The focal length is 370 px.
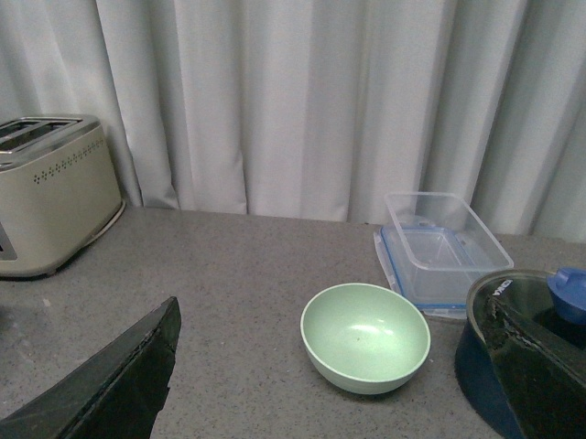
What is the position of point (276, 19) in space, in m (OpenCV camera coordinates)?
(-0.024, -0.293, 0.519)

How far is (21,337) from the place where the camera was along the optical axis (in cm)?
44.4

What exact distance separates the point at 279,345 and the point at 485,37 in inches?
20.09

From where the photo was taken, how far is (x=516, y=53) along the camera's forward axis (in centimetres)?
53.7

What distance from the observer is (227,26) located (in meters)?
0.53

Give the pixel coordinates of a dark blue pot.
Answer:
(478,385)

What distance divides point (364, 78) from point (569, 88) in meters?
0.29

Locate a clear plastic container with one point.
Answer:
[439, 250]

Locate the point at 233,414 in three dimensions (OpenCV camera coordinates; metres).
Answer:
(-0.059, 0.189, 0.359)

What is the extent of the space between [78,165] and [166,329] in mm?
579

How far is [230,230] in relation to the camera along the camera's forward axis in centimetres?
66.1

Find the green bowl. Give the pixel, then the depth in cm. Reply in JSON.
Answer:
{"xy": [365, 337], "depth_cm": 43.3}

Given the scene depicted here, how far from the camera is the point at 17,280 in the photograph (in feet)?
1.77

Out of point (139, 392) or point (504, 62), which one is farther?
point (504, 62)

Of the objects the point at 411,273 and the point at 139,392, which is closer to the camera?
the point at 139,392

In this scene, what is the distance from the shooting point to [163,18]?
1.821 ft

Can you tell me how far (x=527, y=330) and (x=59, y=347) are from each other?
49.8cm

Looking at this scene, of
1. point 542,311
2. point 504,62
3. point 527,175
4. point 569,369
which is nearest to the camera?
point 569,369

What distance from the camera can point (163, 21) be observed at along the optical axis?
1.829ft

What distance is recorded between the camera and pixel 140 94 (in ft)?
1.92
